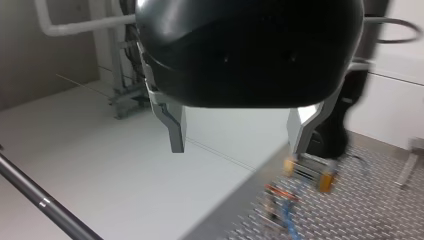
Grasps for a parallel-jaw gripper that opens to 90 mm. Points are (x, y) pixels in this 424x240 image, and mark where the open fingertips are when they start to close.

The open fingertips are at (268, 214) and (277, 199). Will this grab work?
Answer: Yes

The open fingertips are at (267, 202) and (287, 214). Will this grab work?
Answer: No

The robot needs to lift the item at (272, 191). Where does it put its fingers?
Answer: [[255, 197], [301, 219]]

